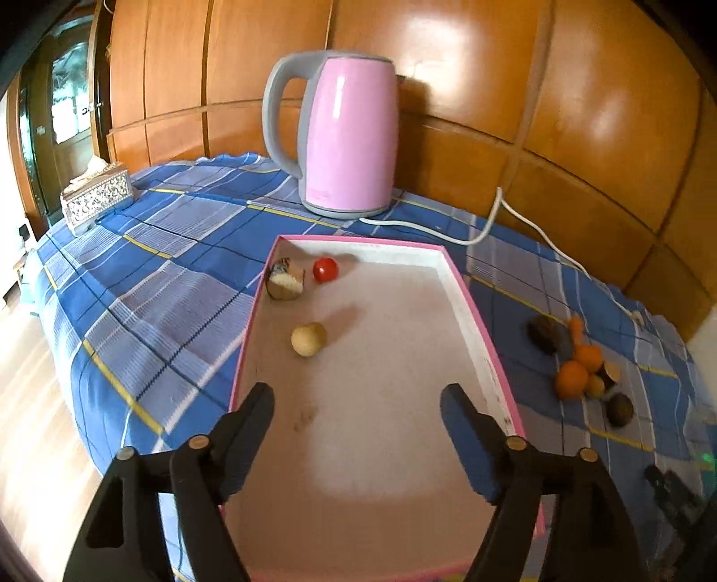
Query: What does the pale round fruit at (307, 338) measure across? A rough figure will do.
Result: Roughly 3 centimetres.
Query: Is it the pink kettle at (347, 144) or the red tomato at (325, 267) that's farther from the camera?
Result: That's the pink kettle.
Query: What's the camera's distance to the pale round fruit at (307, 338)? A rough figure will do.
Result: That's 20 centimetres.
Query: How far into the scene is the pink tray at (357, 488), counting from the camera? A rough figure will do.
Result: Looks like 14 centimetres.
